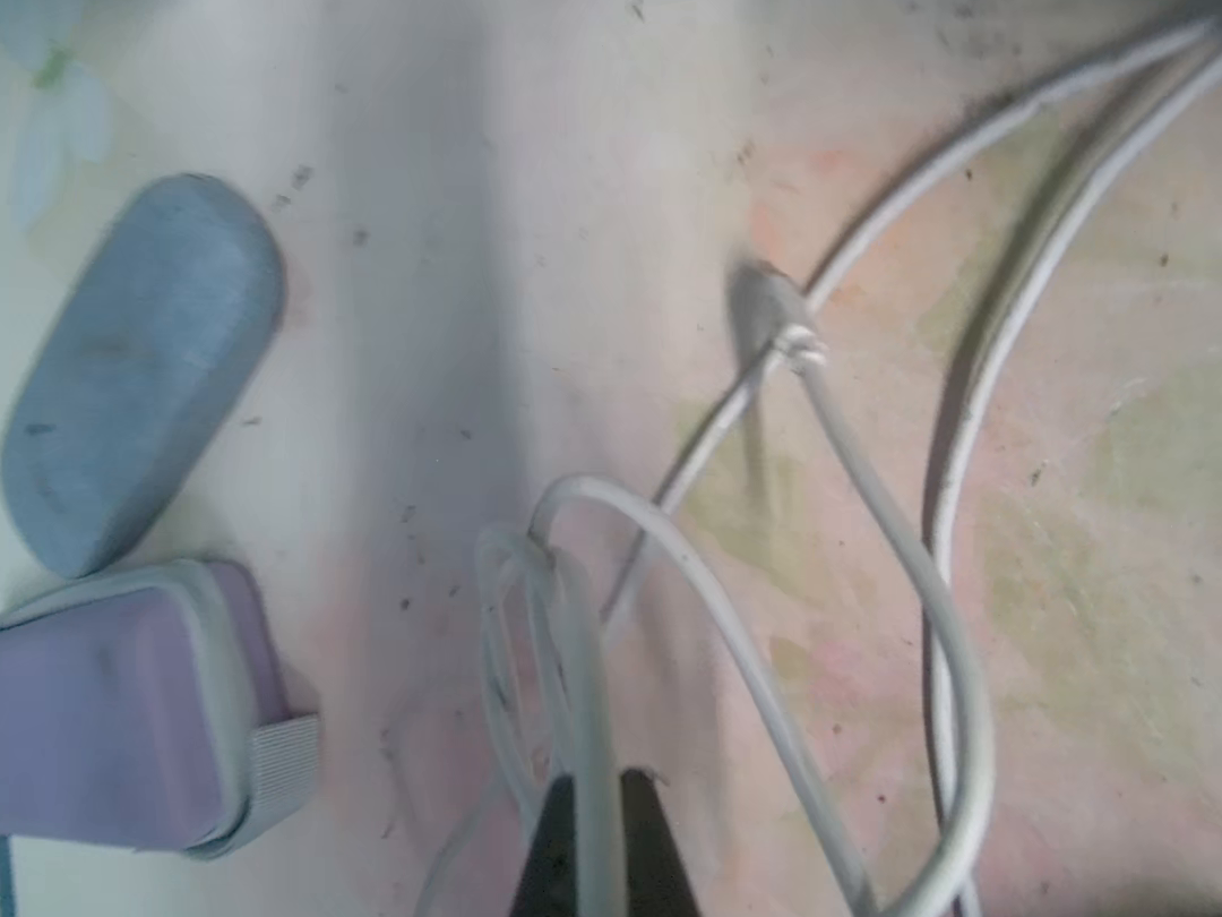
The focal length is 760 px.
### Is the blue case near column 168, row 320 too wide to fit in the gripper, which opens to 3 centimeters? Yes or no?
Yes

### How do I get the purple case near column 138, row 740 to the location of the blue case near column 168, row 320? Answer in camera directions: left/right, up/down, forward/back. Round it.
Right by 0 centimeters; up by 11 centimeters; forward by 1 centimeter

